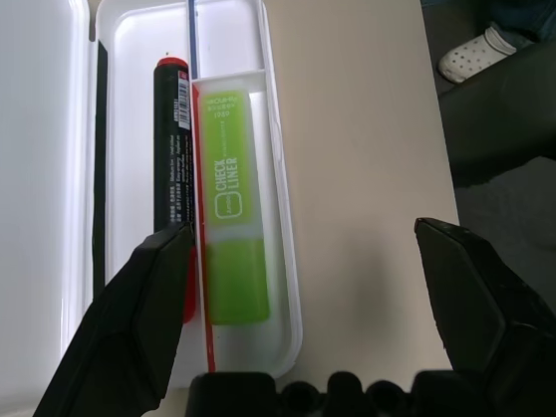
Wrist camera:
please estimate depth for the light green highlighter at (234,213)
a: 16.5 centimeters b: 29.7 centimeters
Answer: a: 16.5 centimeters
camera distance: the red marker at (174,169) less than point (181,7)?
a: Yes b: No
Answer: a: Yes
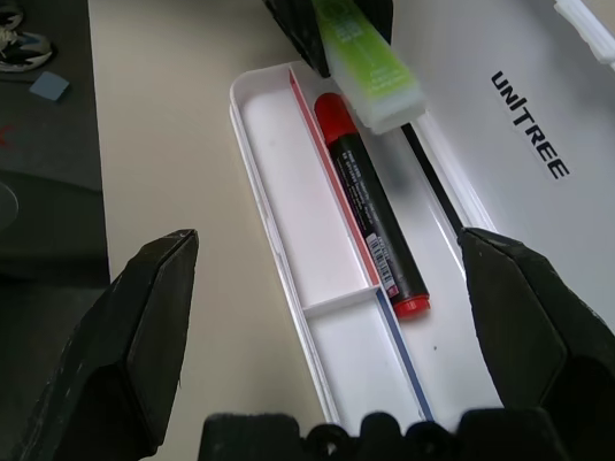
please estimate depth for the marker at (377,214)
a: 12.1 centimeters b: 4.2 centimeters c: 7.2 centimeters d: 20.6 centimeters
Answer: d: 20.6 centimeters
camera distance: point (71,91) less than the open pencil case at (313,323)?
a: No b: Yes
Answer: a: No
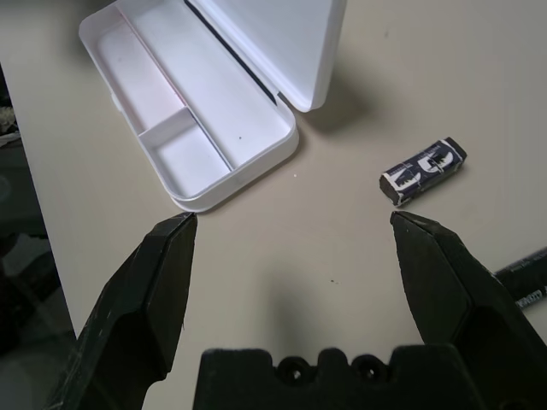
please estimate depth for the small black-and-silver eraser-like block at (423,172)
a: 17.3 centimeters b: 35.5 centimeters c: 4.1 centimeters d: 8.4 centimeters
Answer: a: 17.3 centimeters
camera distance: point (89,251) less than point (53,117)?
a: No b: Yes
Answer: b: Yes
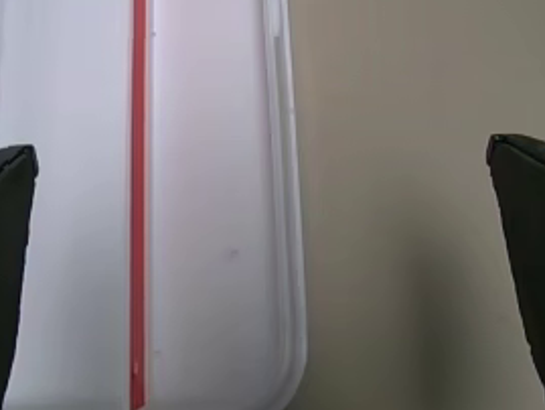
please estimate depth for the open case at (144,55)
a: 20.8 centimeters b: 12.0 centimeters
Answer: a: 20.8 centimeters
